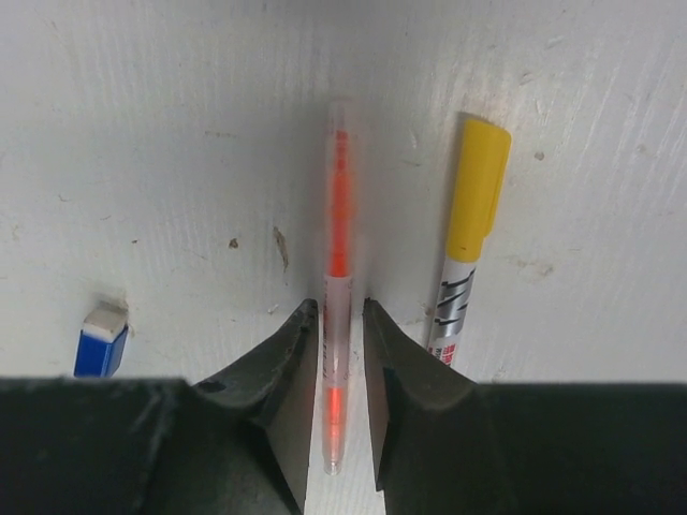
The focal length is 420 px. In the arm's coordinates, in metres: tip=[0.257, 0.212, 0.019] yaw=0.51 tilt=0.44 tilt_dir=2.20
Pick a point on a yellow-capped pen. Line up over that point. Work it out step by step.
Yellow-capped pen: at (485, 149)
Spot straight below the gripper: (341, 309)
Error right in the picture ≈ 0.041 m
Error up in the picture ≈ 0.059 m
Picture right, in the arm's axes = (cos(yaw), sin(yaw)) = (cos(0.51), sin(0.51)) = (0.873, 0.488)
Picture up, in the arm's axes = (-sin(yaw), cos(yaw)) = (-0.488, 0.873)
Move = error right * picture right + error up * picture up = 0.041 * (0.873, 0.488) + 0.059 * (-0.488, 0.873) = (0.007, 0.072) m
New position = tip + move = (0.257, 0.212) + (0.007, 0.072) = (0.264, 0.284) m
Distance to move = sqrt(0.007^2 + 0.072^2) = 0.072 m
Lined up before moving (within 0.02 m)? 0.072 >= 0.02, so no
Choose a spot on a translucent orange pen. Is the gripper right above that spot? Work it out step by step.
Translucent orange pen: at (339, 140)
Spot straight below the gripper: (341, 309)
Error right in the picture ≈ 0.000 m
Error up in the picture ≈ 0.060 m
Picture right, in the arm's axes = (cos(yaw), sin(yaw)) = (cos(0.51), sin(0.51)) = (0.873, 0.488)
Picture up, in the arm's axes = (-sin(yaw), cos(yaw)) = (-0.488, 0.873)
Move = error right * picture right + error up * picture up = 0.000 * (0.873, 0.488) + 0.060 * (-0.488, 0.873) = (-0.029, 0.052) m
New position = tip + move = (0.257, 0.212) + (-0.029, 0.052) = (0.228, 0.264) m
Distance to move = sqrt((-0.029)^2 + 0.052^2) = 0.060 m
Lined up (within 0.02 m)? 0.060 >= 0.02, so no
